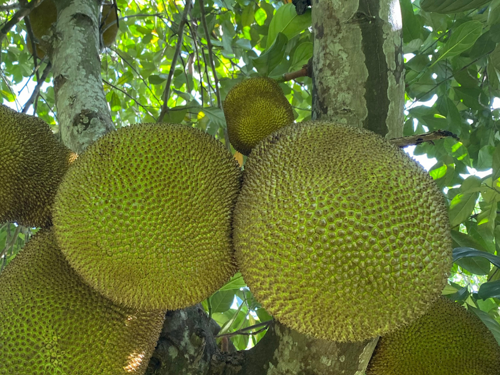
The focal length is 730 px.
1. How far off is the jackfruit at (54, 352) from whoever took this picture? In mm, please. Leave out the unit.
1238
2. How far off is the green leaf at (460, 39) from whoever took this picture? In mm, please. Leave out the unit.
1568
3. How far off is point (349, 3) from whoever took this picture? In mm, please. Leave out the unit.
1240
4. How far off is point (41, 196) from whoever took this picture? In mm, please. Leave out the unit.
1465
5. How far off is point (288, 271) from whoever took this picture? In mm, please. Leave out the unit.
1105
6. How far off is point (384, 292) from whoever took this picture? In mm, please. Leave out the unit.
1088
